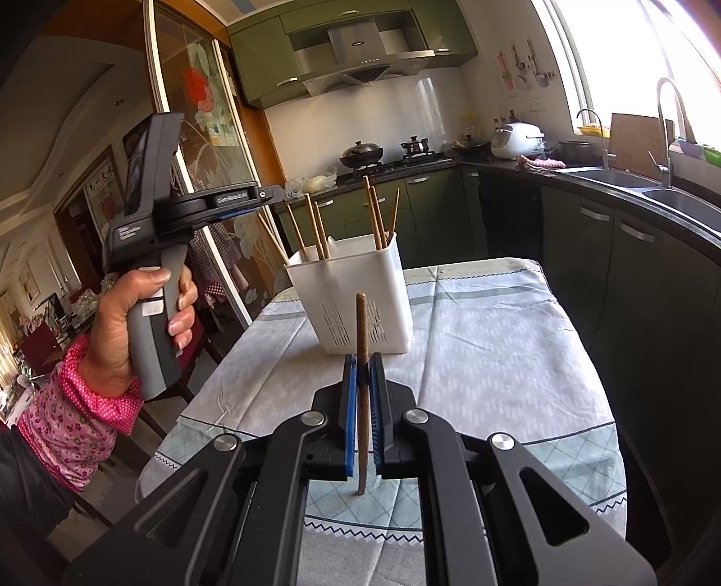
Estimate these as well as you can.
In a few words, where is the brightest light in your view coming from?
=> The window at the upper right
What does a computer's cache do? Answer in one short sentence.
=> It keeps frequently used data close at hand so it can be accessed faster.
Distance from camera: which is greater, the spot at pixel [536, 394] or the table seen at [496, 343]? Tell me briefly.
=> The table seen at [496, 343] is further away.
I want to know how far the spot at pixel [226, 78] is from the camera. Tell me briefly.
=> 121.2 cm.
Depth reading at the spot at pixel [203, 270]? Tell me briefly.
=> It's roughly 123.5 cm from the lens.
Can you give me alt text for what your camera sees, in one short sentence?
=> A gripper holds a thin wooden stick over a cloth-covered table in a kitchen with green cabinets, while a hand holds another device at the left.
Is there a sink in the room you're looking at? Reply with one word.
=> Yes
